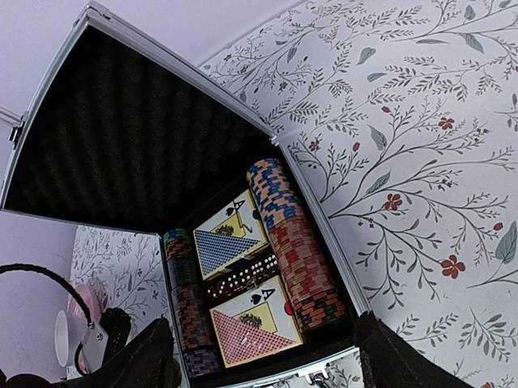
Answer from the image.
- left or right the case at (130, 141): Left.
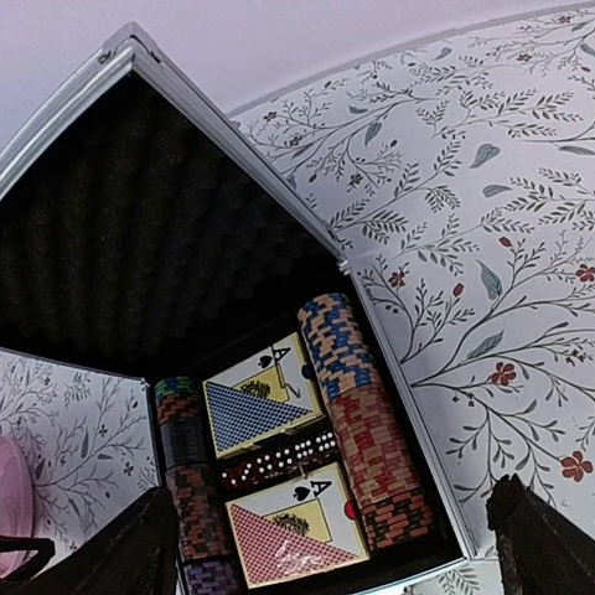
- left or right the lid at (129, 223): Left.
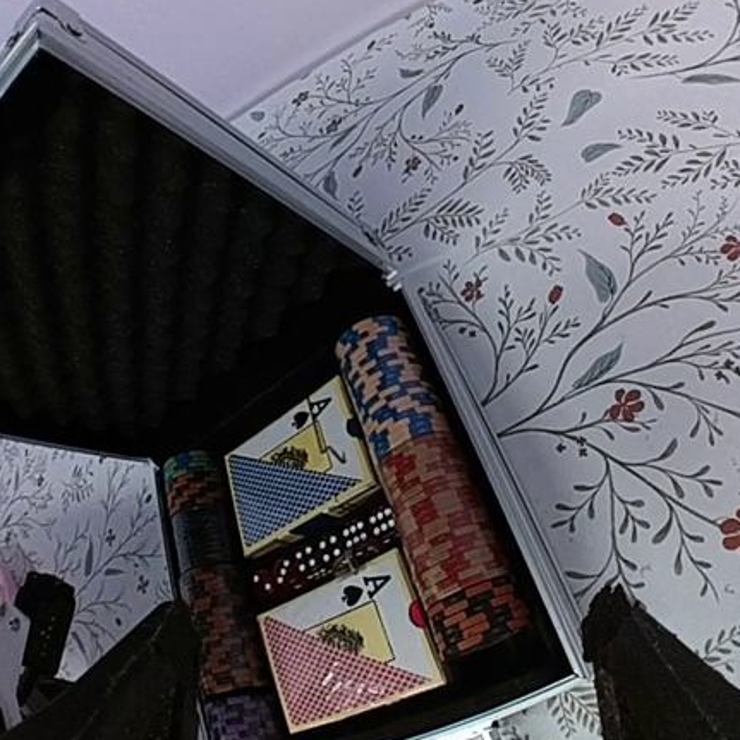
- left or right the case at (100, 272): Left.
